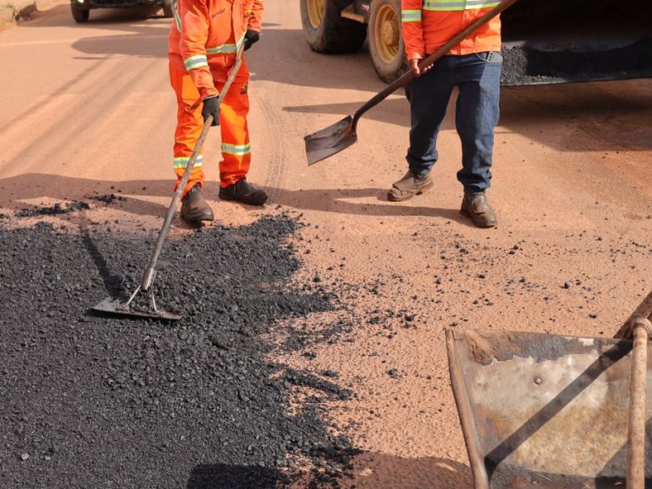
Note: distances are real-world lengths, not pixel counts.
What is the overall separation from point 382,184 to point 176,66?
5.88ft

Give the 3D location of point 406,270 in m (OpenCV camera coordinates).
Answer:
(0.44, 0.14, 4.98)

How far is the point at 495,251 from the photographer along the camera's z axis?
5.22 metres

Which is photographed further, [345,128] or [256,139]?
[256,139]

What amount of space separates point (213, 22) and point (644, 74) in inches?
161

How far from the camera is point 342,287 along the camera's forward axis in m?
4.76

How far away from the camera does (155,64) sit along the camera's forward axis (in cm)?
1123

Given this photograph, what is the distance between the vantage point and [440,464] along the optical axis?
328cm

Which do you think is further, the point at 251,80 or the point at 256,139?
the point at 251,80

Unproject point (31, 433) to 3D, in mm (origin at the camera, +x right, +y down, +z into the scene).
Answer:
(-1135, 730, 3309)

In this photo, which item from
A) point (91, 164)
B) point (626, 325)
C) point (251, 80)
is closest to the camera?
point (626, 325)

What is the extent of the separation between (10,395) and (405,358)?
173 centimetres

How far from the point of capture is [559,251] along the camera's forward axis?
5217mm

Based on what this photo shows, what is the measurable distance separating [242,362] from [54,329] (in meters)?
0.97

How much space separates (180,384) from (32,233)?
2.17 m

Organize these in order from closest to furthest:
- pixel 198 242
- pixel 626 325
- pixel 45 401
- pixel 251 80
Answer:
pixel 626 325, pixel 45 401, pixel 198 242, pixel 251 80

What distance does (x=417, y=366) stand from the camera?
398 cm

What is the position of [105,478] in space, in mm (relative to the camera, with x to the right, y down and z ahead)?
(-784, 832, 3078)

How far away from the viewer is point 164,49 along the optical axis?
12.5m

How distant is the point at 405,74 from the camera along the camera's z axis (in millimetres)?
5575

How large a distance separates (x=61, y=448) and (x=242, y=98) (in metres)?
3.04

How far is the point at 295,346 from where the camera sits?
413 centimetres

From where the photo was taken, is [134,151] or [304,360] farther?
[134,151]
